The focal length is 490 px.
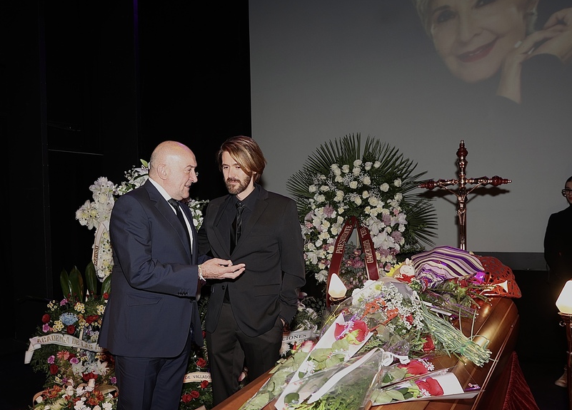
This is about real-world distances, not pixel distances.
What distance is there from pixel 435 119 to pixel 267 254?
2834 mm

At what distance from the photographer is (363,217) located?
4.02 metres

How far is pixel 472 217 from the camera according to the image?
4509 millimetres

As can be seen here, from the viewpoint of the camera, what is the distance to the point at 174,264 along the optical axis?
2106 millimetres

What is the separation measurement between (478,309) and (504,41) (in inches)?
124

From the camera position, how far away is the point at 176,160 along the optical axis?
220 centimetres

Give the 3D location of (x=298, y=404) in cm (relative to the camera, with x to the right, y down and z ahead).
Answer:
(3, 46, 113)

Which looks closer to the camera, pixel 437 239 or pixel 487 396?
pixel 487 396

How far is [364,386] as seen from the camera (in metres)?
1.17

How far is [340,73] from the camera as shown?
17.0 feet

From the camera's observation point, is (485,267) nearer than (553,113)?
Yes

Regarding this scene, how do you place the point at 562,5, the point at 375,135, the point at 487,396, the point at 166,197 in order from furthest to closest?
the point at 375,135 → the point at 562,5 → the point at 166,197 → the point at 487,396

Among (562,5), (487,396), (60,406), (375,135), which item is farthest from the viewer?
(375,135)

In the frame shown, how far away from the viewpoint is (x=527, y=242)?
4.28m

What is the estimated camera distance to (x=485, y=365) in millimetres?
1635

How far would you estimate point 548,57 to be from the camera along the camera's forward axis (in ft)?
13.4

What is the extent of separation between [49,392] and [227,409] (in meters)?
2.40

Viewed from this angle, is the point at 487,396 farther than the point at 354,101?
No

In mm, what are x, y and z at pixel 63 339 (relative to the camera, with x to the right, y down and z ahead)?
(-1496, 903, 3316)

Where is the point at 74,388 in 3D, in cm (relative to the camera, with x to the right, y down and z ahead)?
(-137, 119, 319)

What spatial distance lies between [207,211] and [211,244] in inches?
9.3

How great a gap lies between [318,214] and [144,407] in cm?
225

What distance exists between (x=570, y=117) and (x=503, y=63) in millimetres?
725
